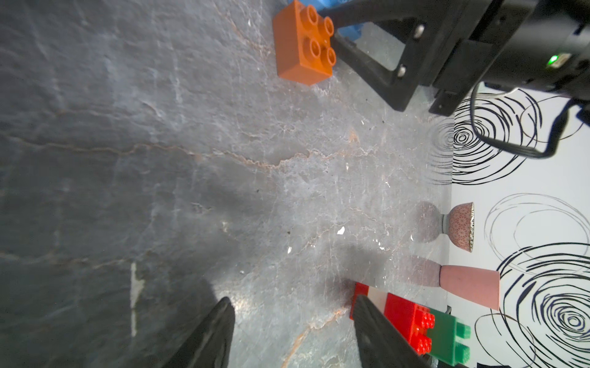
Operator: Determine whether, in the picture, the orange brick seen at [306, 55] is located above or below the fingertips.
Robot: Above.
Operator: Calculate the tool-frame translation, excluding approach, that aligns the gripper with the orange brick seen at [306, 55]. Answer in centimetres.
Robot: 1cm to the right, then 10cm up.
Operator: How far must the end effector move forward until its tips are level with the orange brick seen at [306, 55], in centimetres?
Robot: Roughly 7cm.
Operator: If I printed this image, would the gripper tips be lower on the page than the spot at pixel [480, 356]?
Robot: No.
